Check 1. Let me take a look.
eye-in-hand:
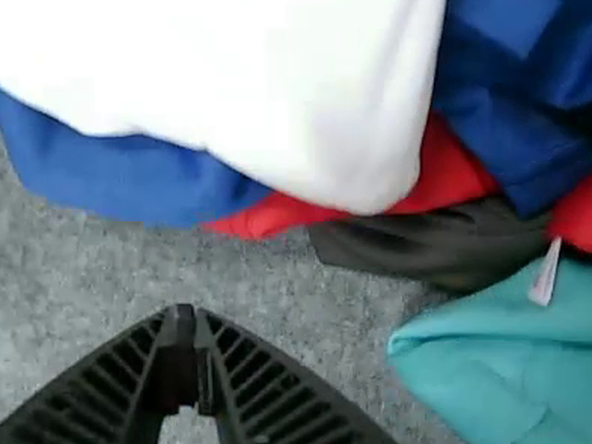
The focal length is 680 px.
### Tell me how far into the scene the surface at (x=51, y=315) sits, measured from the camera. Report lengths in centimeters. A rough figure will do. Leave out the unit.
24

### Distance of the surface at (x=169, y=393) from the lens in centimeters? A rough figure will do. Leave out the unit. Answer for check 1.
12

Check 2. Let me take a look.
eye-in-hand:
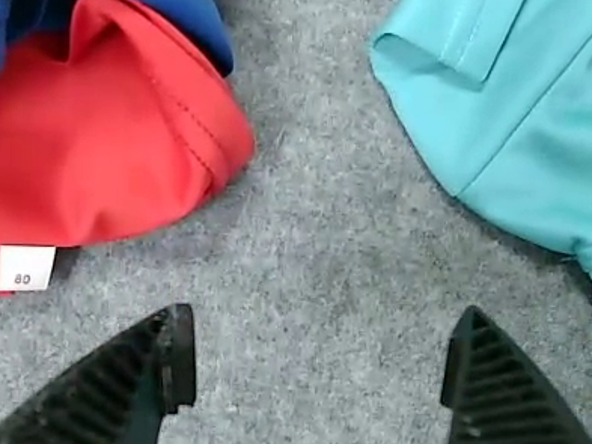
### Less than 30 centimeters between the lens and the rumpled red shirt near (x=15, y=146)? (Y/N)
Y.

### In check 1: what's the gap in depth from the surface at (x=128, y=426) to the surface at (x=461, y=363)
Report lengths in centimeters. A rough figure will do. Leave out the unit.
12

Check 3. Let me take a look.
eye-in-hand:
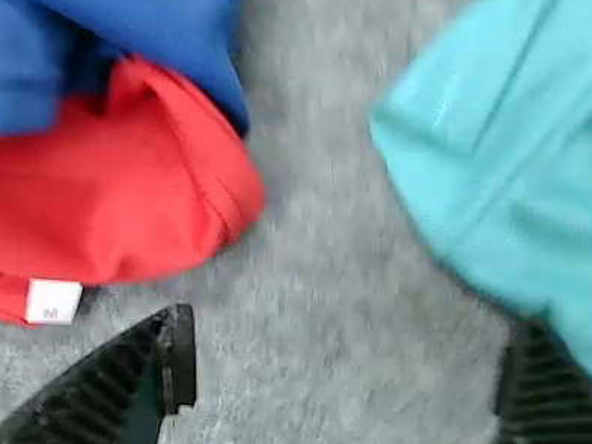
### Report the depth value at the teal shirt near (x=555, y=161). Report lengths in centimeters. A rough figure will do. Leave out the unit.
25

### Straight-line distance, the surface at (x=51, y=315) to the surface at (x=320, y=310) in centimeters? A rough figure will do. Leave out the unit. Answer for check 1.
10

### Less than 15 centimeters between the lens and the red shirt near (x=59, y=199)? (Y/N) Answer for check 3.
N.

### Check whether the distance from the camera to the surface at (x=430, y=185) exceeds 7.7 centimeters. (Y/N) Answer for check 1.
Y.

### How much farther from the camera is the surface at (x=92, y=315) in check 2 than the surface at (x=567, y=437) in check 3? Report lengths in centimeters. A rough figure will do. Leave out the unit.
11

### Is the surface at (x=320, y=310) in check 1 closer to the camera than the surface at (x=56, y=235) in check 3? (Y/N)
N.

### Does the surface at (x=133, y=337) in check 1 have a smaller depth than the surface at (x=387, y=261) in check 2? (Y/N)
Y.

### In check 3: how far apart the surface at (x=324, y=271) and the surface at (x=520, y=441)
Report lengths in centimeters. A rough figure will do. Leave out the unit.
15

